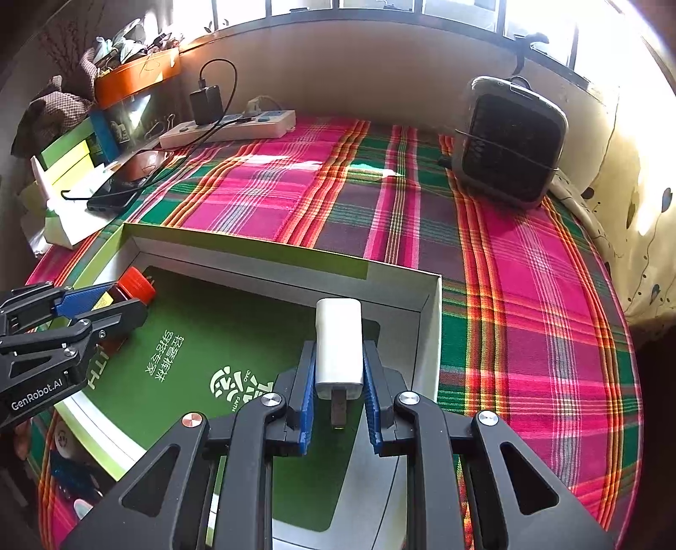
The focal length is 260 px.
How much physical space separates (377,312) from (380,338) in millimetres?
16

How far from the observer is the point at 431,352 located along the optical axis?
108mm

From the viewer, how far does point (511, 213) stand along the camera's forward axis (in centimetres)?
22.9

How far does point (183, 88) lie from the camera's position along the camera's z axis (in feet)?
1.362

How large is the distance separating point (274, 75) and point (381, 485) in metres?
0.585

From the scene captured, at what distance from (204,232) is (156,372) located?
0.303 feet

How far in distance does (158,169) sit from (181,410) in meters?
0.341

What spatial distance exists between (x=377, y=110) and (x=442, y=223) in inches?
11.91

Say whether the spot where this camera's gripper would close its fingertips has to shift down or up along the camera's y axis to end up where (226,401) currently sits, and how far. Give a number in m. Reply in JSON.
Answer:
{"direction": "down", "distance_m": 0.025}

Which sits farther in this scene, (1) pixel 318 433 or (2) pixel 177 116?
(2) pixel 177 116

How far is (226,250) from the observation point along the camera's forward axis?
0.151m

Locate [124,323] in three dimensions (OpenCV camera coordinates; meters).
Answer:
(-0.126, 0.023, 0.115)

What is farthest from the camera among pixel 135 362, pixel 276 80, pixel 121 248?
pixel 276 80

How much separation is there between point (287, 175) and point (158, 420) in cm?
24.6

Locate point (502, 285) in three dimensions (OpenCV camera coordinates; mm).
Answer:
(126, 1, 167)

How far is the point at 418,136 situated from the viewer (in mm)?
345

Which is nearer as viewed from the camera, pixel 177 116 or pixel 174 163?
pixel 174 163

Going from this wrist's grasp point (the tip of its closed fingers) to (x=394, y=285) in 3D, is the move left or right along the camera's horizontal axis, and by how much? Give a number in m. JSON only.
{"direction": "right", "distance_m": 0.030}

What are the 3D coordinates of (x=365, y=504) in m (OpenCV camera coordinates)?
(0.013, 0.101, 0.088)

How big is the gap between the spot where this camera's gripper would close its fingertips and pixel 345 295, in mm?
37

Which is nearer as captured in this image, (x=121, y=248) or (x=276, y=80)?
(x=121, y=248)

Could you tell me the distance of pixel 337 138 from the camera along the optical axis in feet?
1.063

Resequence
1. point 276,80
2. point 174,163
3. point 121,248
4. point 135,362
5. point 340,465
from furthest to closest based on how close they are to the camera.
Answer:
point 276,80 → point 174,163 → point 121,248 → point 135,362 → point 340,465

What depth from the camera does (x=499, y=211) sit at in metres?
0.229

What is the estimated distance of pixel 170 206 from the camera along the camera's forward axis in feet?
0.743

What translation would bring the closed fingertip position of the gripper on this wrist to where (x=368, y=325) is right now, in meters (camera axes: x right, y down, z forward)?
(0.017, -0.013, 0.015)

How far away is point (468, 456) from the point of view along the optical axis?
0.201 ft
